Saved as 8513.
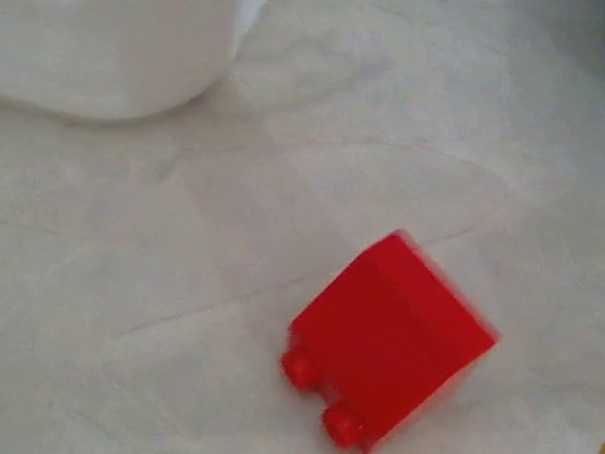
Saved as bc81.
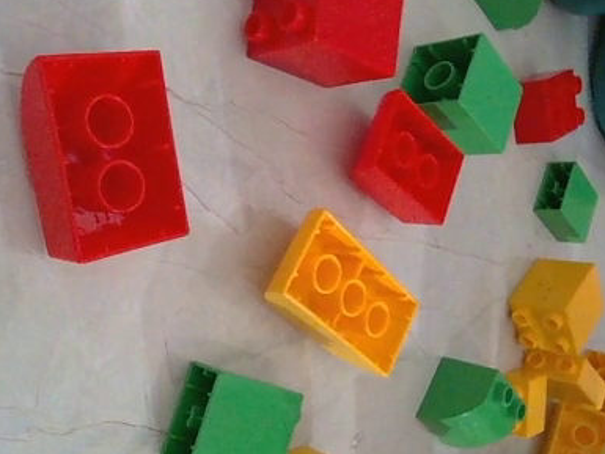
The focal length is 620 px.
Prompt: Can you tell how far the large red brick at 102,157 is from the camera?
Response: 14.8 centimetres

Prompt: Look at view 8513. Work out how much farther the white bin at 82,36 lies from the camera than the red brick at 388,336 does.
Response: 2.2 centimetres

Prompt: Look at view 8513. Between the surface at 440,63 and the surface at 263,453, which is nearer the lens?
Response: the surface at 263,453

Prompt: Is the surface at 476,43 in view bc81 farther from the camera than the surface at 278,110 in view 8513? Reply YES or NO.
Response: YES

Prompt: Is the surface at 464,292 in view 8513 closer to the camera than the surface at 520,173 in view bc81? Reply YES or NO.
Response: YES

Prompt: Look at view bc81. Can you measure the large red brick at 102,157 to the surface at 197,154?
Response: 4.6 centimetres

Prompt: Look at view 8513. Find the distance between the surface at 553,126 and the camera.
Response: 20.0 centimetres

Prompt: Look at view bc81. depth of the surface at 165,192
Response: 15.7 centimetres

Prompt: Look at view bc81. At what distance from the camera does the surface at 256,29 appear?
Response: 19.3 centimetres

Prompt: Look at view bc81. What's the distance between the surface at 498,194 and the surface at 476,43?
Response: 9.6 centimetres

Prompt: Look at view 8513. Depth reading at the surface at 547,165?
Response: 19.1 centimetres

